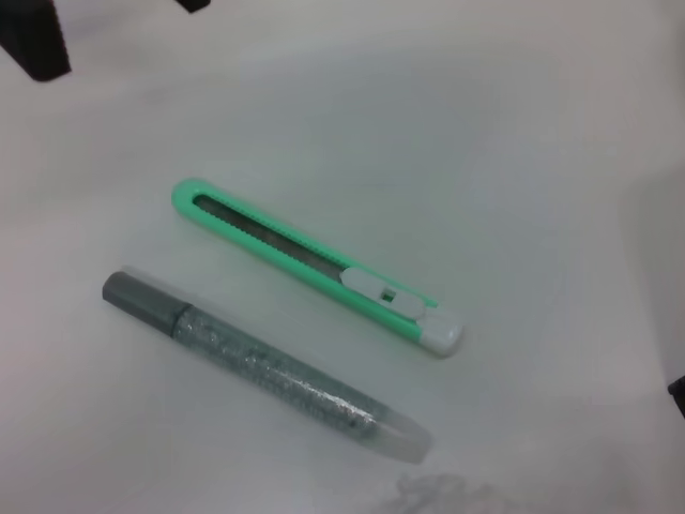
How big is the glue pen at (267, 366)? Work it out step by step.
Physical size ≈ 13.2 cm
Edge pixels: (108, 280), (425, 452)
Size in the image = √((425 − 108)² + (452 − 280)²) = 361 px
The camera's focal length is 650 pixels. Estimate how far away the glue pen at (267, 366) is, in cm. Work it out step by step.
Depth = focal length × physical size / size in the image = 650 × 13.2 / 361 = 23.8 cm
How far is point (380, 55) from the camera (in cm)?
30.1
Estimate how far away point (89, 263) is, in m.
0.258
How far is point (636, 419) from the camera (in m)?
0.228
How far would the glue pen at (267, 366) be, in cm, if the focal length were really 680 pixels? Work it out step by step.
Depth = focal length × physical size / size in the image = 680 × 13.2 / 361 = 24.9 cm
